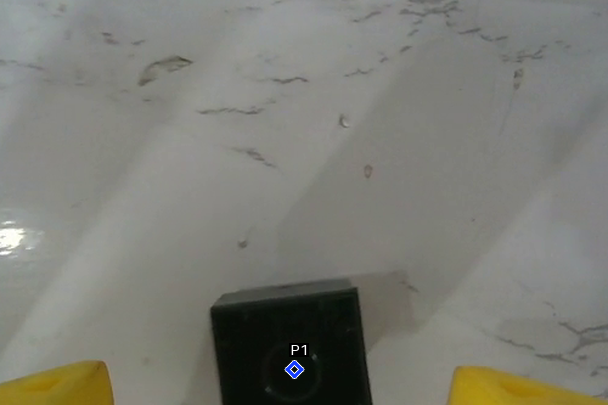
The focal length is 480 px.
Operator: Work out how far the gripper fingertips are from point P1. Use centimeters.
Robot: About 0.9 cm.
